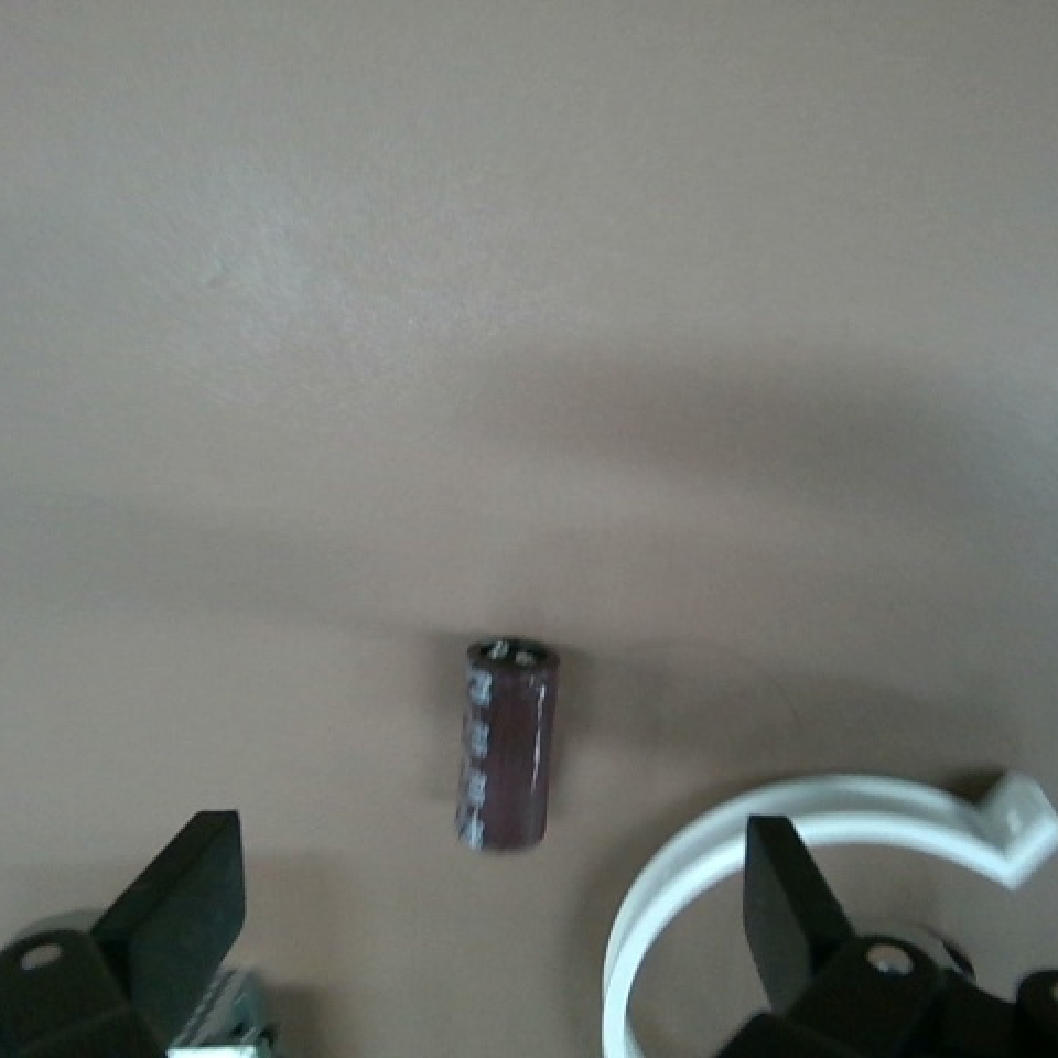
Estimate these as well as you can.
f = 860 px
Query: Check this for me: is the dark maroon electrolytic capacitor wider than 4 cm? Answer in JSON.
Result: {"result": false}
Query: what move in the camera's directions, left/right, up/down and forward/back, gets the white curved clamp at (884, 810) to where the dark maroon electrolytic capacitor at (505, 746) is? Give it in centimeters. Use signs: + is left and down and forward. Answer in JSON.
Result: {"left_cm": 11.9, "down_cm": -2.4, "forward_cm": -1.3}
